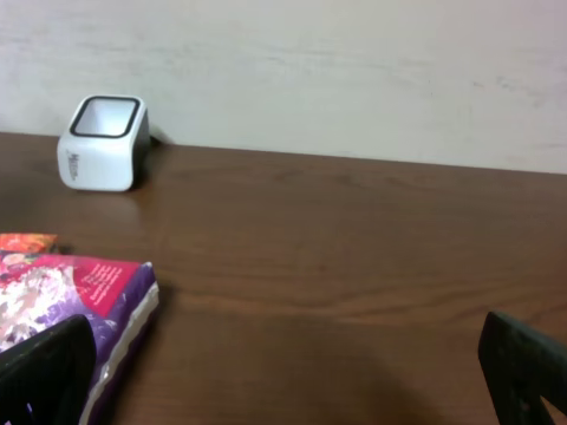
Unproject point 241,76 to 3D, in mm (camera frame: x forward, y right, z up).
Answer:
(542, -60, 193)

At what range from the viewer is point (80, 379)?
8.6 centimetres

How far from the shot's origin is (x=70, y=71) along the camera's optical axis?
544mm

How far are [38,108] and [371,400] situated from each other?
60.6cm

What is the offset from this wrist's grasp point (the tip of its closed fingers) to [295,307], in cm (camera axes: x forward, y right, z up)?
(23.0, 1.1, -4.6)

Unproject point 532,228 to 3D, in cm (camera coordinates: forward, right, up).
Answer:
(46.2, 30.1, -1.9)

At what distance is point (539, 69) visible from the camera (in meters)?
0.527

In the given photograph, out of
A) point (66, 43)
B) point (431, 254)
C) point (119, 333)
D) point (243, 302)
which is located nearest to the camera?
point (119, 333)

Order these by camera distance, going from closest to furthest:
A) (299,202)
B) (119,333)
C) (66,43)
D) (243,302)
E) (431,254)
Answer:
(119,333)
(243,302)
(431,254)
(299,202)
(66,43)

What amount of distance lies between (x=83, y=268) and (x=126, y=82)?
0.377 meters

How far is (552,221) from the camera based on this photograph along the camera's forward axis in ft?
1.571

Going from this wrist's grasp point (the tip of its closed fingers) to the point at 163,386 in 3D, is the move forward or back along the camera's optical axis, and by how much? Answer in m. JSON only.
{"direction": "forward", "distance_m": 0.163}

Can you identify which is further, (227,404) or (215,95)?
(215,95)

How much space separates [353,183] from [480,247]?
17.9cm

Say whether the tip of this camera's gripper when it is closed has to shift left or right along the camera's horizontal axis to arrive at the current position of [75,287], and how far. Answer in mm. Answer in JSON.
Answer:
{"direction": "left", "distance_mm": 133}

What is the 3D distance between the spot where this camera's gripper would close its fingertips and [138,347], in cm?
22.3

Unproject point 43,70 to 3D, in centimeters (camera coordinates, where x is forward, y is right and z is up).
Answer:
(54.4, -34.6, 20.5)

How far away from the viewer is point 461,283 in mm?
365

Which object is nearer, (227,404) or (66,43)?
(227,404)

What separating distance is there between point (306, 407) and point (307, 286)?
0.117m

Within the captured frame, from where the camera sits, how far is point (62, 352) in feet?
0.260

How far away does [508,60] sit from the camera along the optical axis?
52.2 centimetres

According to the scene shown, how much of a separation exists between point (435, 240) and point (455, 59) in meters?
0.268

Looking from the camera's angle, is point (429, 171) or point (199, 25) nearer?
point (199, 25)

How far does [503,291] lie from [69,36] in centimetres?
61.5

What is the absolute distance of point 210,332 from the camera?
0.978 feet

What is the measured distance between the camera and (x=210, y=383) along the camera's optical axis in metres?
0.261
